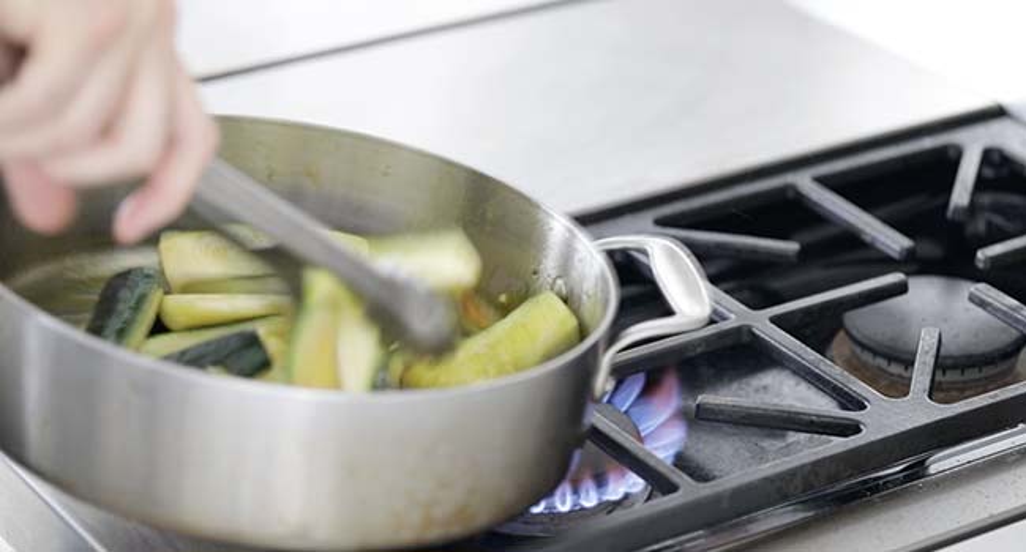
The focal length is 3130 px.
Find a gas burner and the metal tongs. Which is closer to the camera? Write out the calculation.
Gas burner: pixel (606, 473), depth: about 134.0 cm
Metal tongs: pixel (324, 251), depth: about 117.1 cm
Depths: 117.1 < 134.0
Answer: metal tongs
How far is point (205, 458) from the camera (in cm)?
114.0
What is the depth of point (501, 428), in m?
1.159
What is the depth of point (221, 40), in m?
1.764
